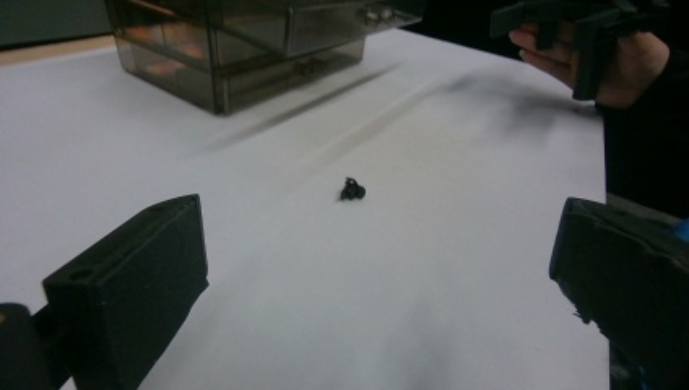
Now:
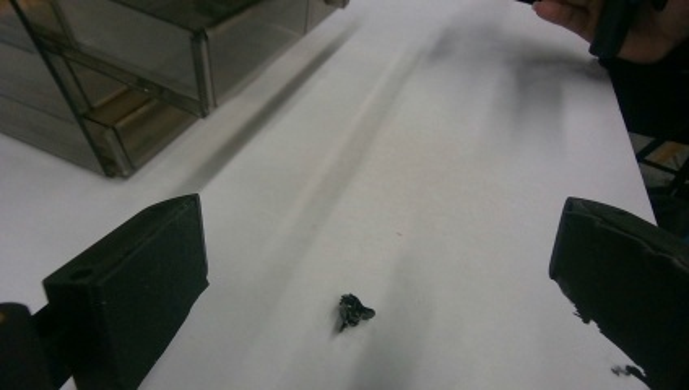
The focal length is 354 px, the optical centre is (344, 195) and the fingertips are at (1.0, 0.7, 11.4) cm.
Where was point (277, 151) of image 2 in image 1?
[320, 120]
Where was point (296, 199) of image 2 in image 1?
[327, 142]
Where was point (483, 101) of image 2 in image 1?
[483, 115]
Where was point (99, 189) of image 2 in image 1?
[206, 120]
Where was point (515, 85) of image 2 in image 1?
[514, 111]
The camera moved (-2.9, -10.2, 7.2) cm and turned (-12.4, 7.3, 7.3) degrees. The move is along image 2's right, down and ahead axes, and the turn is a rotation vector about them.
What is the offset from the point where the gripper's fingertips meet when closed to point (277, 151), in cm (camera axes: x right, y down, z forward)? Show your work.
Match in image 1: (320, 120)
Lens distortion: small
With the camera's turn undone = (320, 120) rotated by (12.4, -7.3, -7.3) degrees = (255, 40)
Disparity in y = 40 - 151 = -111 px
Pixels from centre = 40 - 195 = -155 px
Depth = (focal length · move down - pixels from centre · move ahead) / disparity = (354 · (-10.2) - (-155) · 7.2) / (-111) = (-3610.8 - (-1116)) / (-111) = -2494.8 / (-111) = 22.5 cm
Right of the camera = (x - centre x) · depth / focal length = (277 - 344) · 22.5 / 354 = -4.3 cm
Down from the camera = (y - centre y) · depth / focal length = (151 - 195) · 22.5 / 354 = -2.8 cm
Offset = (right, down, depth) - fingertips = (-4.3, -2.8, 22.5) - (1.0, 0.7, 11.4) = (-5.3, -3.5, 11.1) cm
Between the fingers? no
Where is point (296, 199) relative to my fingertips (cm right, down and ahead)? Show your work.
Match in image 1: (327, 142)
Lens distortion: small
With the camera's turn undone = (327, 142) rotated by (12.4, -7.3, -7.3) degrees = (267, 64)
Disparity in y = 64 - 199 = -135 px
Pixels from centre = 64 - 195 = -131 px
Depth = (focal length · move down - pixels from centre · move ahead) / disparity = (354 · (-10.2) - (-131) · 7.2) / (-135) = (-3610.8 - (-943.2)) / (-135) = -2667.6 / (-135) = 19.8 cm
Right of the camera = (x - centre x) · depth / focal length = (296 - 344) · 19.8 / 354 = -2.7 cm
Down from the camera = (y - centre y) · depth / focal length = (199 - 195) · 19.8 / 354 = 0.2 cm
Offset = (right, down, depth) - fingertips = (-2.7, 0.2, 19.8) - (1.0, 0.7, 11.4) = (-3.7, -0.5, 8.4) cm
Between the fingers? no
